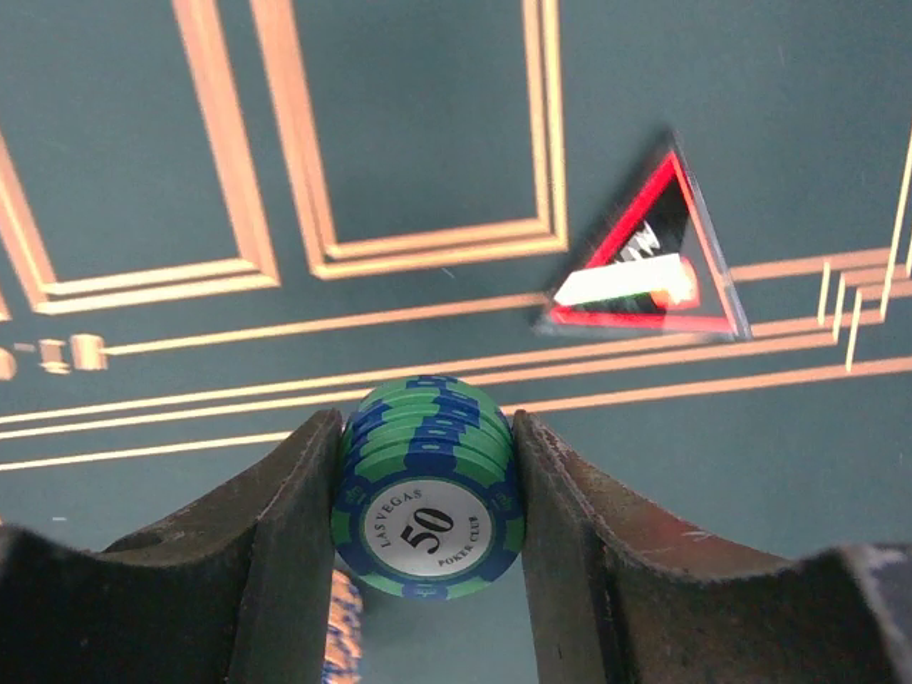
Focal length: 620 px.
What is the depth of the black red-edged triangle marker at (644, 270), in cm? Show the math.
Real span ≈ 5.0 cm
Opposite edges: (643, 333), (646, 174)
Span in pixels = √((646 - 643)² + (333 - 174)²) = 159 px
Distance = focal length · real span / span in pixels = 620 · 5.0 / 159 = 19.5 cm
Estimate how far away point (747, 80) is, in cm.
17.1
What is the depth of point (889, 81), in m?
0.171
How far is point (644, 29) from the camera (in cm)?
16.6
